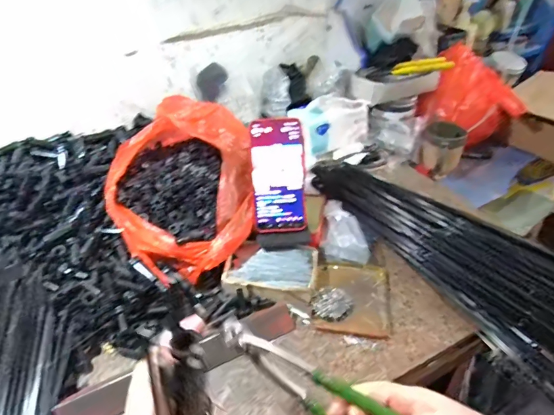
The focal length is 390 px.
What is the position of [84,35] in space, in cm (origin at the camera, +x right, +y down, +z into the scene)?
(-36.2, -32.3, 72.3)

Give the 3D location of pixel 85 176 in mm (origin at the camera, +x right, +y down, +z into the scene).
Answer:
(-332, -53, 668)

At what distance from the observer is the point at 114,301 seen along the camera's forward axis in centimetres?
51.4

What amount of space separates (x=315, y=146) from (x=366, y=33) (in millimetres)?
394

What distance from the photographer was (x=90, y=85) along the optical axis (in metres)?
0.763

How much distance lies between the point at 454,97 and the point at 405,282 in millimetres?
526

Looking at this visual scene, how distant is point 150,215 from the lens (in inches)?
22.67

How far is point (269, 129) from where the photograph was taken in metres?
0.568

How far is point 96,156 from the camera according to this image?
703 millimetres

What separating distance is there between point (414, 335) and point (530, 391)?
13.4 cm

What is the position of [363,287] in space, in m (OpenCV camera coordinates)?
(0.125, 0.116, 0.572)

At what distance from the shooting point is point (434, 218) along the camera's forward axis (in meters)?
0.608

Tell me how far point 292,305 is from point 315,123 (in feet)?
1.303

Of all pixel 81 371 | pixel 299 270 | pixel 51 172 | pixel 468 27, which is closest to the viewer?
pixel 81 371

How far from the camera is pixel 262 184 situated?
1.890ft

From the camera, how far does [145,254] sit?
540mm

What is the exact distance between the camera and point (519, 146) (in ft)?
3.369

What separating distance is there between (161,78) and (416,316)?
2.153ft

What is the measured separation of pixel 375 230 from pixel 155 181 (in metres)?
0.357

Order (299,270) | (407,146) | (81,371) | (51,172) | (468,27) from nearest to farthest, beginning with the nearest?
(81,371) < (299,270) < (51,172) < (407,146) < (468,27)

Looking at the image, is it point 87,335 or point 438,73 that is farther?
point 438,73

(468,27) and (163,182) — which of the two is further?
(468,27)

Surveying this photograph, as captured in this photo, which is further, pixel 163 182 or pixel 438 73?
pixel 438 73
